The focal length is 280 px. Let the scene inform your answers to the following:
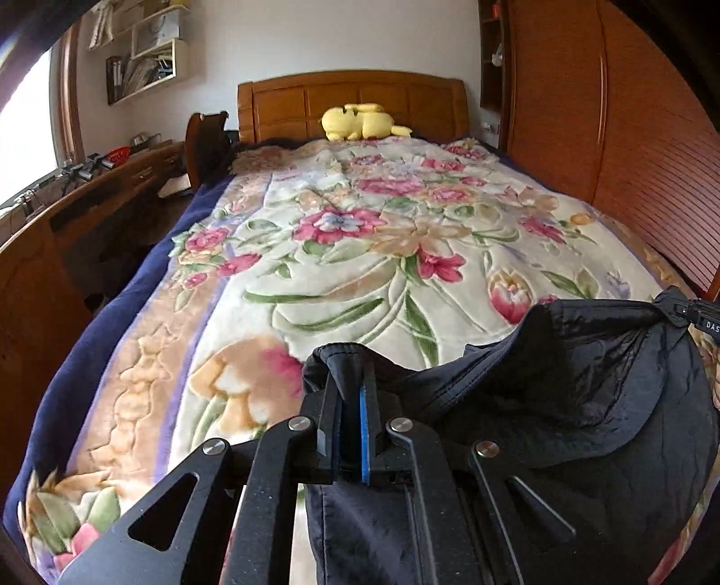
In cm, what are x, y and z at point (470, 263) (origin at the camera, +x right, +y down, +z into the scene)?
(20.8, -6.9, 46.4)

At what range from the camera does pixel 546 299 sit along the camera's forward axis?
0.39m

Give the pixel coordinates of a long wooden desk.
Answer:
[67, 216]

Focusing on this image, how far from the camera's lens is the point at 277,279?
44.4cm

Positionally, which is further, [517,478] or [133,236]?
[133,236]

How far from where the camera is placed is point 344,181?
86.6cm

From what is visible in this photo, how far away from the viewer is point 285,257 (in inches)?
19.77

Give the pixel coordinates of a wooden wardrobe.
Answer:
(630, 134)

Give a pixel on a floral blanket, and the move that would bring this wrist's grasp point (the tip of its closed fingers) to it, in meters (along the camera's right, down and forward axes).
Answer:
(360, 251), offset (0.011, -0.127, 0.371)

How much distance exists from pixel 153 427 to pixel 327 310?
0.909 feet

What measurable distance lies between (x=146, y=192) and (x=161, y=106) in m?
0.78

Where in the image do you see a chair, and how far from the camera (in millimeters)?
[207,144], 913 millimeters

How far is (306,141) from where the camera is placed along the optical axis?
1.31 m

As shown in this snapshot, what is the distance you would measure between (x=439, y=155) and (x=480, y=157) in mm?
290

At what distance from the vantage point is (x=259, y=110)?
50.94 inches

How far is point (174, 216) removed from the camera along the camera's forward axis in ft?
3.07

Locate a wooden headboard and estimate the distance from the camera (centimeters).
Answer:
(330,92), 129.2 centimeters

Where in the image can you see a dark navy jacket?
[562, 386]

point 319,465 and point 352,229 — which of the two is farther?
point 352,229

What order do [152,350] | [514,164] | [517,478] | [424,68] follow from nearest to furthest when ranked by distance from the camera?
[517,478], [152,350], [514,164], [424,68]

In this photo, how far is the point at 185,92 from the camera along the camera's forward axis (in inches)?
45.62

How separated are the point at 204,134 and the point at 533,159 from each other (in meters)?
1.55

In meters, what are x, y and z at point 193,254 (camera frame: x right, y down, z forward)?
(-0.359, -0.108, 0.545)
